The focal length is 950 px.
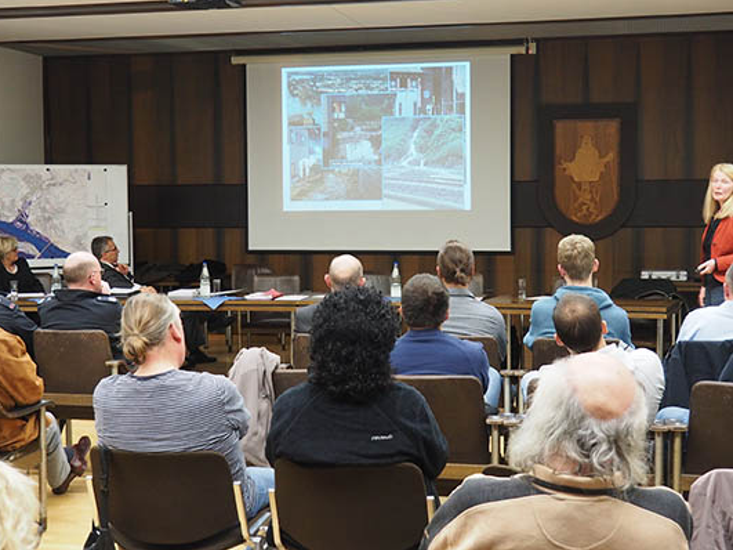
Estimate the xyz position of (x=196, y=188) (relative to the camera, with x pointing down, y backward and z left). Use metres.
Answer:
(-0.96, -10.55, 1.88)

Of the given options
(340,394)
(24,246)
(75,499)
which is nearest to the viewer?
(340,394)

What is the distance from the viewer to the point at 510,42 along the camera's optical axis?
9.29 m

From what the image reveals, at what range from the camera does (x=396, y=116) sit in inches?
384

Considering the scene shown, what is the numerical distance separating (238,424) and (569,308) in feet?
4.14

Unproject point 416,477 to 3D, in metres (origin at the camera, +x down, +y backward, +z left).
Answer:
(0.54, -2.51, -0.13)

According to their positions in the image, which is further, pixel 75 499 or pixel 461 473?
pixel 75 499

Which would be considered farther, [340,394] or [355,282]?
[355,282]

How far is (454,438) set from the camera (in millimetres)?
3611

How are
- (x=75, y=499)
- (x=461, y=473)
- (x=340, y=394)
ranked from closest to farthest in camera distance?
(x=340, y=394), (x=461, y=473), (x=75, y=499)

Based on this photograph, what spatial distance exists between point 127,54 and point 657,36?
5669 mm

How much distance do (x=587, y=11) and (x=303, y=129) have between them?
328 centimetres

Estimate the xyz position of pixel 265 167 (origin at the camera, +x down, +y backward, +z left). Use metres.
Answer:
(-1.14, -10.17, 1.08)

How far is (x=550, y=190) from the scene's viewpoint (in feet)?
31.5

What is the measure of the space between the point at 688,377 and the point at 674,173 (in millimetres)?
5853

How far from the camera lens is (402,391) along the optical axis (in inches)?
103

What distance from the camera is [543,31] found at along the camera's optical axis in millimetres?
9432

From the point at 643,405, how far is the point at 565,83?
8182 millimetres

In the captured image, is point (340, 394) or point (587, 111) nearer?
point (340, 394)

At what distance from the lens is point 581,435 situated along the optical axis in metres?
1.74

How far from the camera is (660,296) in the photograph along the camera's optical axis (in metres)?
8.05

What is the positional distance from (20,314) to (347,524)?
3.04m

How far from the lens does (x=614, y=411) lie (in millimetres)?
1742
